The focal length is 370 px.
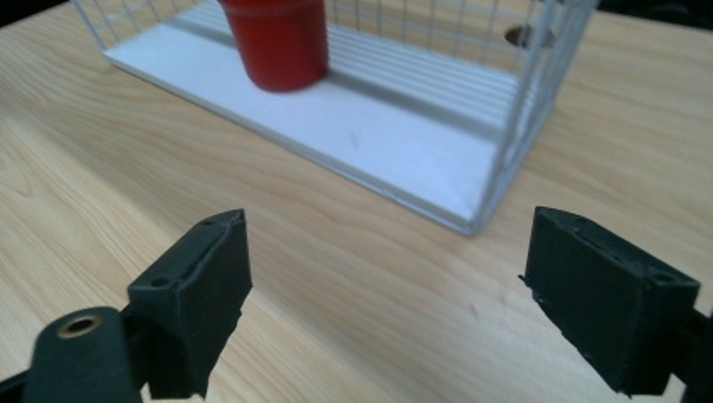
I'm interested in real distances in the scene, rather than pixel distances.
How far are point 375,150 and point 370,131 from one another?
0.02 meters

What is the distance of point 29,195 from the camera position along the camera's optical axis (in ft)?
0.88

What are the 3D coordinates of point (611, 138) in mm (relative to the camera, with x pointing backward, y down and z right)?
(-269, -47, 190)

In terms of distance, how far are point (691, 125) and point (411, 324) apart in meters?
0.27

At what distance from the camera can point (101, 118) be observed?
322 millimetres

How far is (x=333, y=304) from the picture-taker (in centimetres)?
20.0

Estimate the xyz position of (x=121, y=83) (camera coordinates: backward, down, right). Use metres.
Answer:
(-0.356, -0.116, -0.229)

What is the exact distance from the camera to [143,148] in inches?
11.52

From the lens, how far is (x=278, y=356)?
0.18 meters

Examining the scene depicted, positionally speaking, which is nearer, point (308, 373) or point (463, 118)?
point (308, 373)

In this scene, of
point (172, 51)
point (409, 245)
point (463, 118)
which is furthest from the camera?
point (172, 51)

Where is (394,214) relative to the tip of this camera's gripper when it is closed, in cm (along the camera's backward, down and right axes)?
(-12.4, 0.2, 1.6)

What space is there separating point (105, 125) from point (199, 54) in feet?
0.36

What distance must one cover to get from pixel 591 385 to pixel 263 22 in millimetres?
287

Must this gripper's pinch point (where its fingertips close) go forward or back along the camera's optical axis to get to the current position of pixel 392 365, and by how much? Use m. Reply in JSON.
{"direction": "forward", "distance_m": 0.067}

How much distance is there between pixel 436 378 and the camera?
0.17 meters

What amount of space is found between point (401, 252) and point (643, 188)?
168 mm

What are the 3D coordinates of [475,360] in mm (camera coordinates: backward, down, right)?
(-179, 78, 58)

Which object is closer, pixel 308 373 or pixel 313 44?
pixel 308 373

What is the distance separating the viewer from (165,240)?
23.5 centimetres

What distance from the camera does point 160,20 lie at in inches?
17.15

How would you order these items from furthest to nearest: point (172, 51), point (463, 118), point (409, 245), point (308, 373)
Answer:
point (172, 51)
point (463, 118)
point (409, 245)
point (308, 373)

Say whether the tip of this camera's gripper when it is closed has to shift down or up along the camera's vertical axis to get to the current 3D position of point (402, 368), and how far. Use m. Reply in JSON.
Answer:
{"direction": "down", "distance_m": 0.075}

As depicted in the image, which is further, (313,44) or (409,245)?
(313,44)

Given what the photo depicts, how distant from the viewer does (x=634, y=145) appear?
0.26m

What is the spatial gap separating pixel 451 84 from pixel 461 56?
0.07 metres

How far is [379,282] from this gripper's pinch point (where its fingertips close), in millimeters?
103
